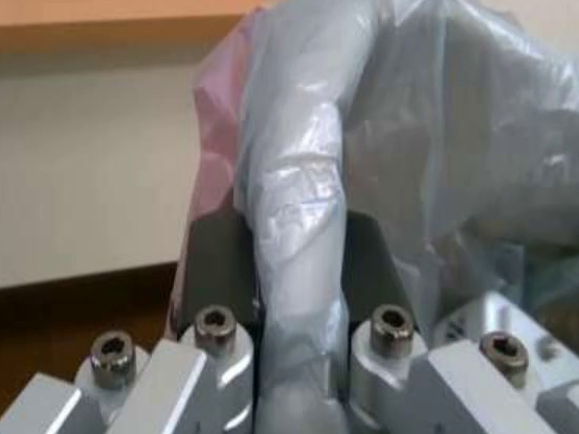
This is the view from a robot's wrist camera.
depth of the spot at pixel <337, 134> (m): 0.097
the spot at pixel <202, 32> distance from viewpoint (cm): 33.2
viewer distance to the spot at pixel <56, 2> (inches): 12.7
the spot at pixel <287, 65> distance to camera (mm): 102
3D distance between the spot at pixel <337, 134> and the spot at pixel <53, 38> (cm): 26.6
